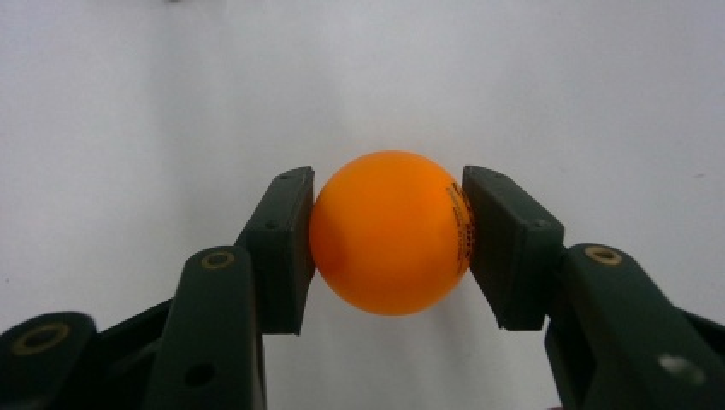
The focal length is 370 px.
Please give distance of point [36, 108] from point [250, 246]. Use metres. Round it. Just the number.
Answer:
0.14
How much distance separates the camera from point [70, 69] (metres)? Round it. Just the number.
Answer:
0.15
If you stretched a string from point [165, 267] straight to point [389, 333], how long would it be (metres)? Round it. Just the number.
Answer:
0.09
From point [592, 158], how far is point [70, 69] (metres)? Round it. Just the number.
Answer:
0.21
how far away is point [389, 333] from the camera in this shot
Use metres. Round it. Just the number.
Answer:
0.13
